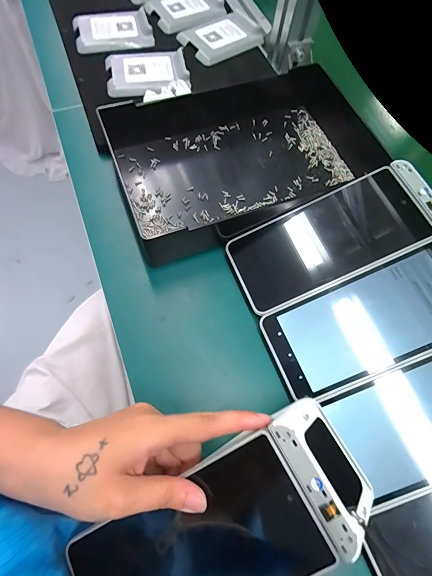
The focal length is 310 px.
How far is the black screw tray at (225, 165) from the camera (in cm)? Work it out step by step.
Edge pixels: (130, 217), (377, 138)
Real size ≈ 28.0 cm
Apparent size = sqrt((377 - 130)^2 + (217 - 138)^2) = 259 px
Distance = focal length * real size / apparent size = 310 * 28.0 / 259 = 33.5 cm
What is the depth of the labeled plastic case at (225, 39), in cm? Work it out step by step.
Edge pixels: (183, 46), (250, 20)
Real size ≈ 10.0 cm
Apparent size = sqrt((250 - 183)^2 + (46 - 20)^2) = 72 px
Distance = focal length * real size / apparent size = 310 * 10.0 / 72 = 43.1 cm
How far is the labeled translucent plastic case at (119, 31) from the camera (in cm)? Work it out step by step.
Edge pixels: (75, 40), (152, 31)
Real size ≈ 10.5 cm
Apparent size = sqrt((152 - 75)^2 + (40 - 31)^2) = 78 px
Distance = focal length * real size / apparent size = 310 * 10.5 / 78 = 41.7 cm
